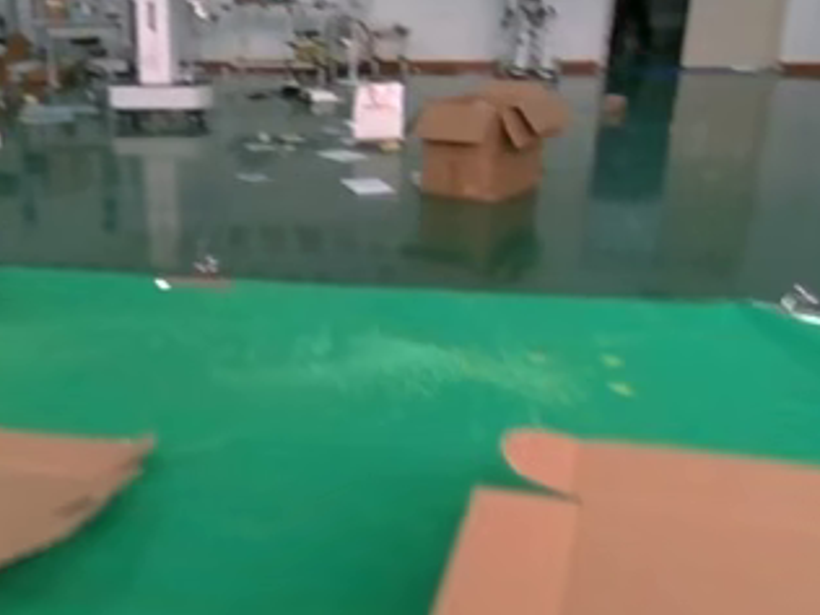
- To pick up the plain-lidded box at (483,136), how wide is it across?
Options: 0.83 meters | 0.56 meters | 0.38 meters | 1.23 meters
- 0.56 meters
